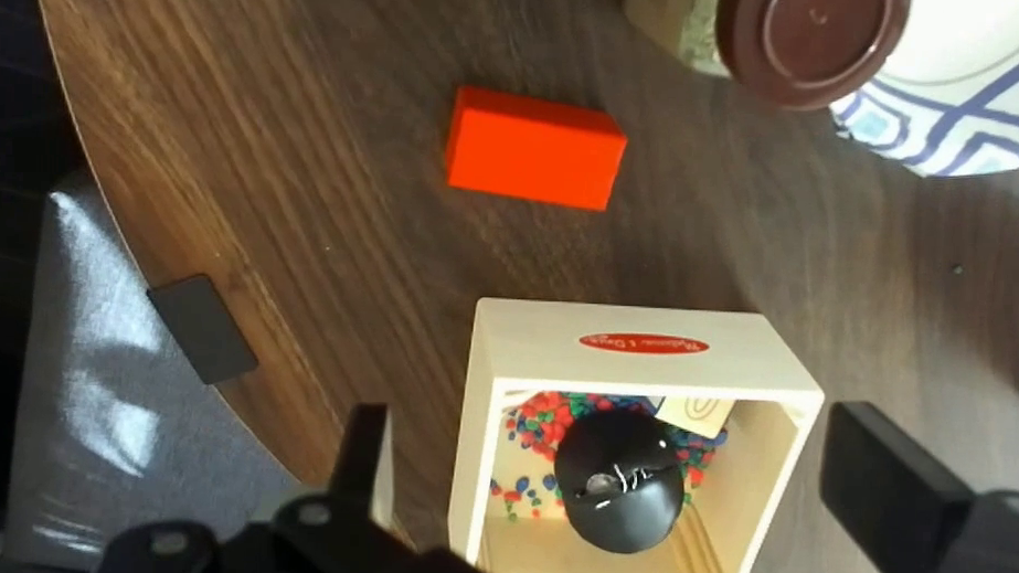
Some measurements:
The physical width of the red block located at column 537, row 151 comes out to 1.5 inches.
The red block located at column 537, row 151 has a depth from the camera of 11.2 inches.
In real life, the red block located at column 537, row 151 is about 2.4 inches long.
